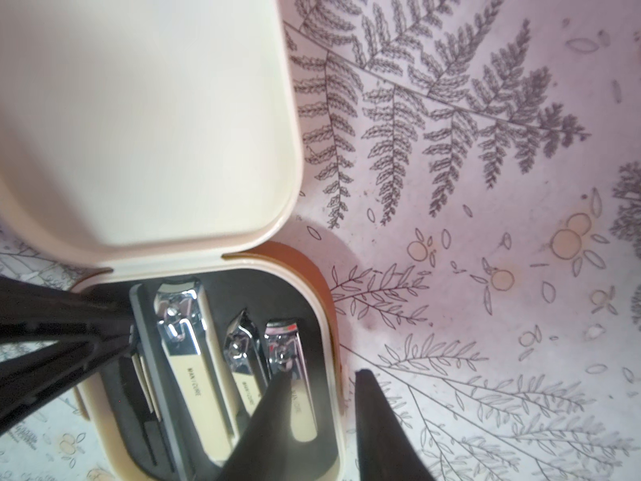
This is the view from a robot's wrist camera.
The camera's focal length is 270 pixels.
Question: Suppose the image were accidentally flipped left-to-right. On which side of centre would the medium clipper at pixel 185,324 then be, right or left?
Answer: right

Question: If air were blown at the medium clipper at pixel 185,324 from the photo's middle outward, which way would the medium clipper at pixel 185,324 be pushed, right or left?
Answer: left

